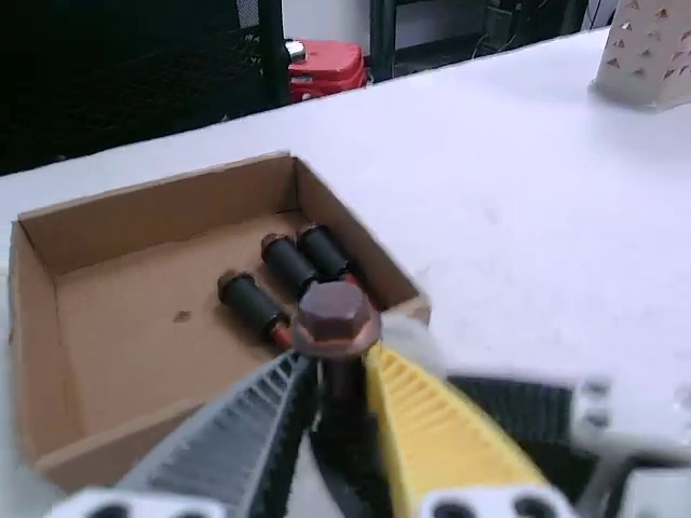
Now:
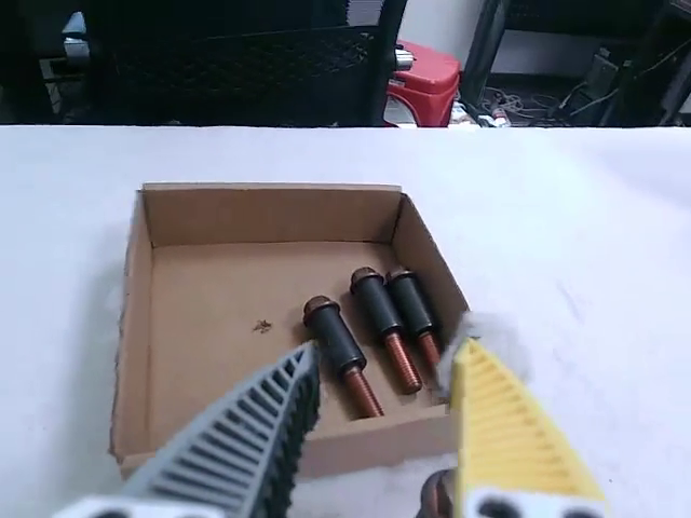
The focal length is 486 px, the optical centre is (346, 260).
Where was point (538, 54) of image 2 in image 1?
[434, 22]
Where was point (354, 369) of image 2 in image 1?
[278, 326]
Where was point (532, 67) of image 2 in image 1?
[433, 35]
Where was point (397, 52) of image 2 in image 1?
[288, 46]
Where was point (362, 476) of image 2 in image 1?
hidden
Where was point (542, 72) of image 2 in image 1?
[443, 36]
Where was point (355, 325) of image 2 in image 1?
[277, 290]
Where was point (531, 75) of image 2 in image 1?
[433, 41]
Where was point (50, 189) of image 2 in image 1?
out of view
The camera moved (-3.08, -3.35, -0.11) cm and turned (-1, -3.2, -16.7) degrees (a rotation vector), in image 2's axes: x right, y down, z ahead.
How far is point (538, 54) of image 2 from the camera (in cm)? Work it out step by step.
Same point in image 1: (434, 22)
Lens distortion: small
Without the rotation = (434, 22) rotated by (1, 3.2, 16.7) degrees = (531, 48)
Parallax in x = 531 - 538 = -7 px, too small to triangulate
Depth: about 200.8 cm
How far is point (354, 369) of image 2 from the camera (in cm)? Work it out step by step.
Same point in image 1: (278, 326)
Lens distortion: small
Without the rotation = (278, 326) rotated by (1, 3.2, 16.7) degrees = (291, 299)
Parallax in y = 299 - 369 = -70 px
Pixels from centre = 299 - 260 = 39 px
Depth = (focal length * move down - pixels from centre * move ahead) / parallax = (486 * (-3.35) - 39 * (-0.11)) / (-70) = (-1628.1 - (-4.29)) / (-70) = -1623.81 / (-70) = 23.2 cm
